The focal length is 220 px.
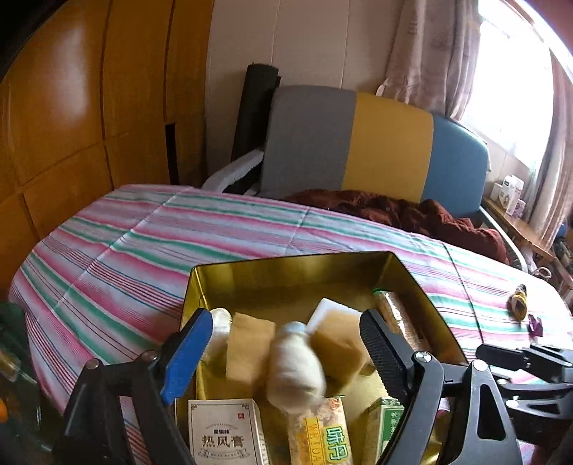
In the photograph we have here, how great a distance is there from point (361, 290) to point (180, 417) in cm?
27.2

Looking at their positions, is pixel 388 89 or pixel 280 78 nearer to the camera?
pixel 388 89

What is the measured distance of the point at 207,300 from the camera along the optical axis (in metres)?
0.268

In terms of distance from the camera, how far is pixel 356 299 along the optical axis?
28.6 cm

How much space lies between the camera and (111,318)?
21.9 cm

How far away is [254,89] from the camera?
34.25 inches

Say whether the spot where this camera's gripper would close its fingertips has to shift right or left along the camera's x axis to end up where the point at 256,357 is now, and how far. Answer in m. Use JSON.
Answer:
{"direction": "left", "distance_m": 0.022}

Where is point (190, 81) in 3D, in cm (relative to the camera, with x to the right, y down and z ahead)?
(-51.6, -92.8, 85.4)

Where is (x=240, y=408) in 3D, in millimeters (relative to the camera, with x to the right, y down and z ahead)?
(-31, 112, 125)

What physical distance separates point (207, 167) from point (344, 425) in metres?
1.488

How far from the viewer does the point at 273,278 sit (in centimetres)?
28.4

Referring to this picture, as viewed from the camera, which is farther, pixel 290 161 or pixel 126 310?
pixel 290 161

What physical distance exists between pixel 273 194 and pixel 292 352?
0.925 metres

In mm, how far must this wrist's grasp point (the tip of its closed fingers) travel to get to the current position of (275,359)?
52

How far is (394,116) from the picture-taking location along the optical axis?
73.7 centimetres

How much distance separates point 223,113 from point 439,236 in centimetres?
129.1

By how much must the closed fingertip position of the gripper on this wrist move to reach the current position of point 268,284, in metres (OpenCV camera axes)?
(-0.021, 0.009, 0.157)

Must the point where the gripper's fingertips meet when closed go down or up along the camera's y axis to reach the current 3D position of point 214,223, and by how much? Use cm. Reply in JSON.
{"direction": "up", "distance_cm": 8.9}

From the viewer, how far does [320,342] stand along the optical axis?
0.581 feet

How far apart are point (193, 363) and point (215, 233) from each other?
327 mm

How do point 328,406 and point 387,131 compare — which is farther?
point 387,131

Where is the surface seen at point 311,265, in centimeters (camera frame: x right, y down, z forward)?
(3.4, 1.9, 28.3)

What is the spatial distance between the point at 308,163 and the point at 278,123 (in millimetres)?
233

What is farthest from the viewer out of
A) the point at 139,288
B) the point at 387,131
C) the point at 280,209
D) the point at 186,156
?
the point at 186,156

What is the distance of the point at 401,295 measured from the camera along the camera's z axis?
26.7cm

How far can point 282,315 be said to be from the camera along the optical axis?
26.1 cm

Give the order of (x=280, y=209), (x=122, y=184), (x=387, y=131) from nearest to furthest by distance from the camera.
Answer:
(x=280, y=209) → (x=122, y=184) → (x=387, y=131)
